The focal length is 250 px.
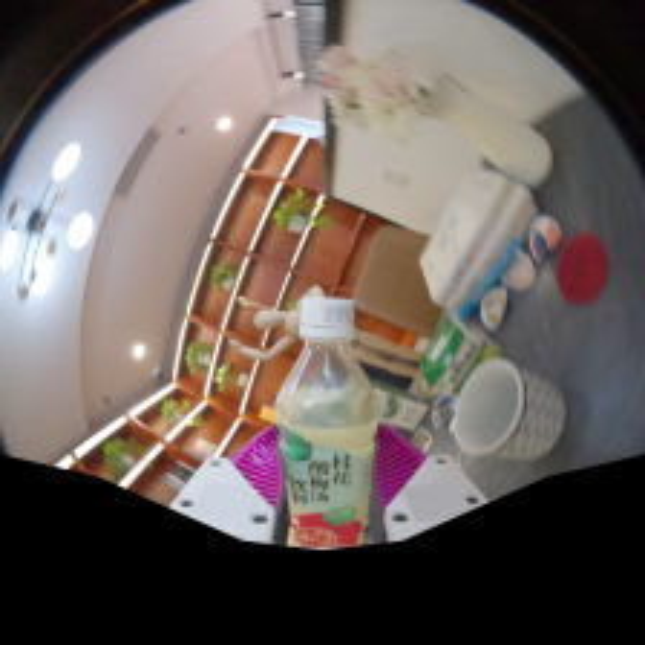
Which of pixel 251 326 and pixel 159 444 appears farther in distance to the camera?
pixel 251 326

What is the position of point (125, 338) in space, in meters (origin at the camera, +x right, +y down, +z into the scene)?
(-1.724, 0.149, 1.661)

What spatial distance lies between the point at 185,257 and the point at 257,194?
98.8cm

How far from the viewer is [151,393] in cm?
219.0

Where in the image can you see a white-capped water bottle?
(326,433)

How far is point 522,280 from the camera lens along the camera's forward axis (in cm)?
25.6

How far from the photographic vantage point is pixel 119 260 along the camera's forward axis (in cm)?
131.8

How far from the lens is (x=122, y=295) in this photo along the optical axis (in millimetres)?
1481

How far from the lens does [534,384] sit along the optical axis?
0.429 ft

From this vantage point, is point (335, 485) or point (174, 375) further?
point (174, 375)

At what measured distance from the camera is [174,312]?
2333 mm

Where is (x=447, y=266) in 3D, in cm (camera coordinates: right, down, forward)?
(19.2, -8.5, 35.1)

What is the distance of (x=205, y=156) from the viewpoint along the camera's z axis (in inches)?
66.48

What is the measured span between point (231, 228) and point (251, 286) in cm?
66.7

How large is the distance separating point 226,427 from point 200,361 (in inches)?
31.31

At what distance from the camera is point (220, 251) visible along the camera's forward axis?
2.39 meters

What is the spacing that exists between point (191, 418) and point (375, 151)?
2.51 meters

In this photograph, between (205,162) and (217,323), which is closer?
(205,162)
